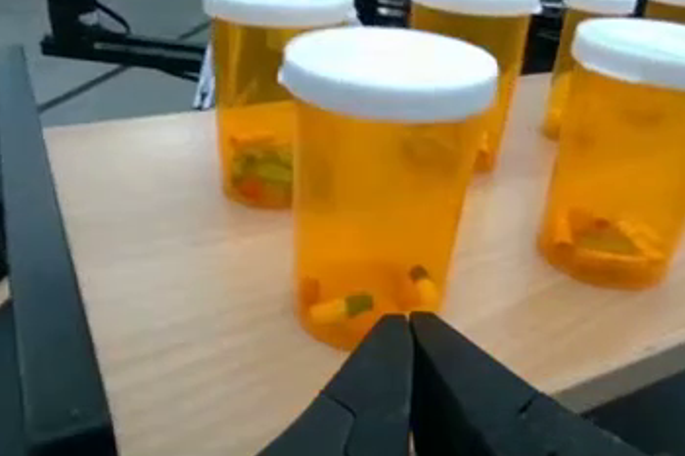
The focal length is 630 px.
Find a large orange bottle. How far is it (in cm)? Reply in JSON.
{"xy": [384, 167], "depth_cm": 12.5}
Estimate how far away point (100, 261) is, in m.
0.173
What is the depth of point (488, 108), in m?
0.126
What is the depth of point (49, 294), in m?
0.107
